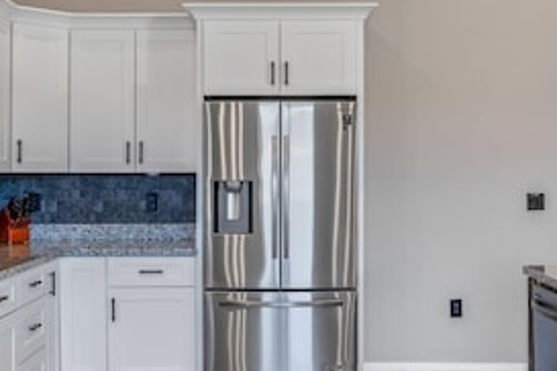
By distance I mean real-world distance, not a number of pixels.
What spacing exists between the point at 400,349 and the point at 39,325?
230 cm

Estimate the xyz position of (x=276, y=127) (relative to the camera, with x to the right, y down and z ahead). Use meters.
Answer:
(-0.01, -0.34, 4.01)

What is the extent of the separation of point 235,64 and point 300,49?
391 mm

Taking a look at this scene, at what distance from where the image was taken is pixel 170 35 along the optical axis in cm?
431

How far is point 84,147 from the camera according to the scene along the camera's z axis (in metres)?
4.32

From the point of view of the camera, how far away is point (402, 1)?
4.60 meters

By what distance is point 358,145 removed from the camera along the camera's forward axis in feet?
13.2

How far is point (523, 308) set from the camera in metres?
4.64

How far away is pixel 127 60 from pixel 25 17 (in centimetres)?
67

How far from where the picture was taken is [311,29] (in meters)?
4.05

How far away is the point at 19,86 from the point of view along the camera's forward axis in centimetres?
423

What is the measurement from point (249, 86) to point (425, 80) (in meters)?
1.28

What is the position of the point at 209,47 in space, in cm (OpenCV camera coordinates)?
(-41, -81, 405)

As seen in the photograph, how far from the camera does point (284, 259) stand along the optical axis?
158 inches

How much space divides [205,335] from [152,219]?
37.1 inches

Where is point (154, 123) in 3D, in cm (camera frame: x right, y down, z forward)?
(-78, -39, 433)

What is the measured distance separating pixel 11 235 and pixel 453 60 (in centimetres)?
307

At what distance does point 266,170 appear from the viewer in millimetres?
4010
